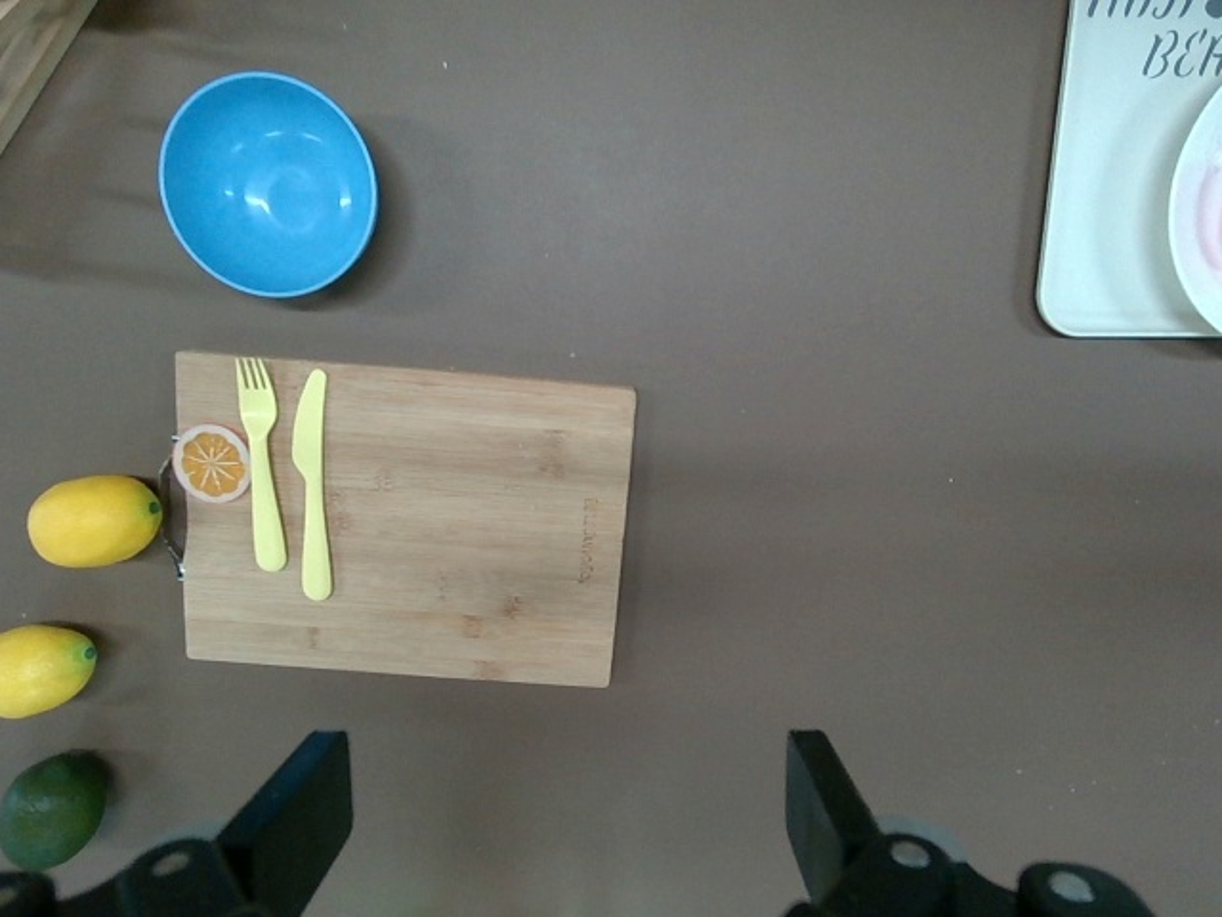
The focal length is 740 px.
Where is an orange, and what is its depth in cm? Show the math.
Position in the image: (210, 453)
Endpoints: (172, 463), (249, 463)
Size in the image = 249 − 172 = 77 px
Actual size ≈ 5.6 cm
Distance from the camera = focal length × actual size / size in the image = 740 × 5.6 / 77 = 53.8 cm
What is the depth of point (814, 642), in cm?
60.0
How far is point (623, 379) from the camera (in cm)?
55.1
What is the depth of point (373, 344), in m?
0.54
